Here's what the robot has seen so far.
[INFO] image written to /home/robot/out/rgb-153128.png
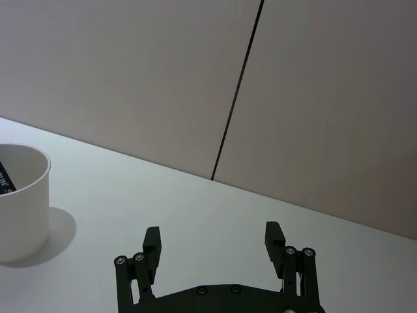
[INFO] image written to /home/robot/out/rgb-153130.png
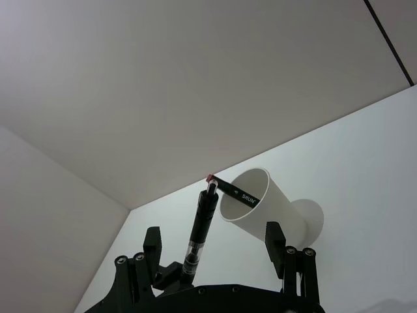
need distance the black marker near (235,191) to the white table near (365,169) Best guess: 7.6 inches.
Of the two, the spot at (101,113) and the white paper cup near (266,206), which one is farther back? That would be the spot at (101,113).
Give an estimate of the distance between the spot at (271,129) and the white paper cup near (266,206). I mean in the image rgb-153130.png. That's roughly 10.4 inches.
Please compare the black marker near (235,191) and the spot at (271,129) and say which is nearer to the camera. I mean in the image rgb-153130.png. Closer: the black marker near (235,191)
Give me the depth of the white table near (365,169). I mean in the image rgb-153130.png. Around 14.7 inches.
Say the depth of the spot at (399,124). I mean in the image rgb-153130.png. The spot at (399,124) sits about 15.0 inches away.
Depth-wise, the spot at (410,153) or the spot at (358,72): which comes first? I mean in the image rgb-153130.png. Should be the spot at (410,153).
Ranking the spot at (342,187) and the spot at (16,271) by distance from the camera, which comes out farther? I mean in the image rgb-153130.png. The spot at (16,271).
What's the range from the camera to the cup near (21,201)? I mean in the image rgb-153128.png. 9.6 inches from the camera.
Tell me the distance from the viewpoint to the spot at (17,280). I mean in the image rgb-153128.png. Looks like 11.0 inches.
